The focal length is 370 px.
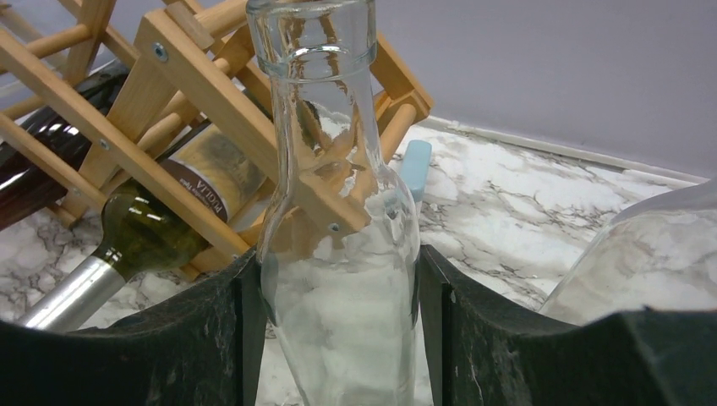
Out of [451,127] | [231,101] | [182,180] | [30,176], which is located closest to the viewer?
[231,101]

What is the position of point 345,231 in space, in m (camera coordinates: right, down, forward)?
(-0.004, 0.007, 0.106)

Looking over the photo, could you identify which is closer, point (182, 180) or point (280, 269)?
point (280, 269)

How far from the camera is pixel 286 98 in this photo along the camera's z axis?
0.091 metres

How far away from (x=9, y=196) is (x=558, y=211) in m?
0.520

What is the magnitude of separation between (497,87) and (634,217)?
1.245 ft

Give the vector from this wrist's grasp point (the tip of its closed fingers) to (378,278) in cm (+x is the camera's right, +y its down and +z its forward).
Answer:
(1.1, 0.4, -3.7)

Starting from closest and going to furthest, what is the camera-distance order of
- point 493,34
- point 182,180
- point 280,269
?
1. point 280,269
2. point 182,180
3. point 493,34

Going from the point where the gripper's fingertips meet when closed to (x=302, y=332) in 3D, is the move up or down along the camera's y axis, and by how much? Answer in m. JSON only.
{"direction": "down", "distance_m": 0.023}

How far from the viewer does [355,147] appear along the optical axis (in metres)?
0.099

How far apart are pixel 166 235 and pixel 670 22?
19.85 inches

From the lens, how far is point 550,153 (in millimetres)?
478

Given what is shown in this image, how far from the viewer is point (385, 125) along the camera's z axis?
0.241 m

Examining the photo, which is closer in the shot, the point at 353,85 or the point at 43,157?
the point at 353,85

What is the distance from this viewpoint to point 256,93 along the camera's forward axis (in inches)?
11.47

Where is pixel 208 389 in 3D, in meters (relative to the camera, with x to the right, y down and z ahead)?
(-0.032, 0.039, 0.077)

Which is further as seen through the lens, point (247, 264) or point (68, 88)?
point (68, 88)

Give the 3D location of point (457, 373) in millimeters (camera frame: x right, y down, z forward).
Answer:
(21, 37, 81)

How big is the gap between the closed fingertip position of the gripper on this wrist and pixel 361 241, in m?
0.043

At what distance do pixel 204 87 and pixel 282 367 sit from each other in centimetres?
21.8

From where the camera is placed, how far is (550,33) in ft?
1.342

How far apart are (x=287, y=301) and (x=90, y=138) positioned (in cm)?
18.2

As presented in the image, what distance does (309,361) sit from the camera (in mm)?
131

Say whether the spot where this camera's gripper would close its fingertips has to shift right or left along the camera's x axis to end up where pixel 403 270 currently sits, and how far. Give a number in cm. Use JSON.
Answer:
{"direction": "right", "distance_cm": 1.9}

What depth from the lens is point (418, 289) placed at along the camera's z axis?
13.1cm

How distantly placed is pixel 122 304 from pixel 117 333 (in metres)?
0.306

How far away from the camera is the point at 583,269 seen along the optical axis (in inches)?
6.44
